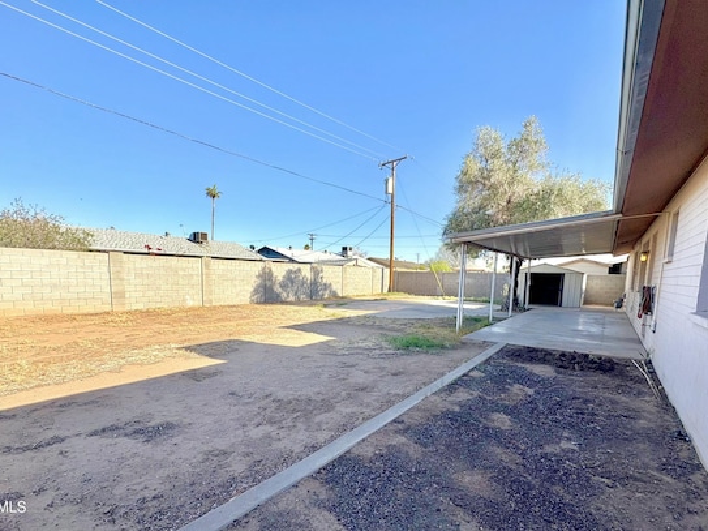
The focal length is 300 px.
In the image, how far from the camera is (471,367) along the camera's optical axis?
4.63 metres

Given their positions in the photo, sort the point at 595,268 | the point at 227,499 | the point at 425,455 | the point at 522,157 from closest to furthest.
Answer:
1. the point at 227,499
2. the point at 425,455
3. the point at 522,157
4. the point at 595,268

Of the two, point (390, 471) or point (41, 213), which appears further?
point (41, 213)

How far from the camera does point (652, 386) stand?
12.8ft

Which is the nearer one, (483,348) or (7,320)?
(483,348)

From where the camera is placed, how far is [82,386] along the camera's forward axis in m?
3.72

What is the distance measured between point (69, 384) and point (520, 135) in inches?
578

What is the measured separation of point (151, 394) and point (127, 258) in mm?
8470

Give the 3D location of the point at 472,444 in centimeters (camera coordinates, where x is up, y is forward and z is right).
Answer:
(-147, 250, 98)

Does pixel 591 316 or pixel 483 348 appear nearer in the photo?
pixel 483 348

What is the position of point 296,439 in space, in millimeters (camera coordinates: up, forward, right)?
(-1465, 2569, -483)

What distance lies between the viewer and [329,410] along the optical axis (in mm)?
3162

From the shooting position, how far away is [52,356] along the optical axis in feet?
16.3

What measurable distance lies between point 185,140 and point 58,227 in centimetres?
691

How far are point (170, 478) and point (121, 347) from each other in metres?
4.75

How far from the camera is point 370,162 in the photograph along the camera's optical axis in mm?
19835

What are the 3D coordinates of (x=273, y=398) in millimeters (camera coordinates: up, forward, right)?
(-1517, 3471, -920)

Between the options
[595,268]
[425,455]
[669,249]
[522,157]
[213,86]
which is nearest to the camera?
[425,455]

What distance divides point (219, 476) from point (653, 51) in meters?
3.46

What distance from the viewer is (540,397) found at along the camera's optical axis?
357 centimetres

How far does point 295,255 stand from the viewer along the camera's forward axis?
3160cm

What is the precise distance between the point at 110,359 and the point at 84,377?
94 cm

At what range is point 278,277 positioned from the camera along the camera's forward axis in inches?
604
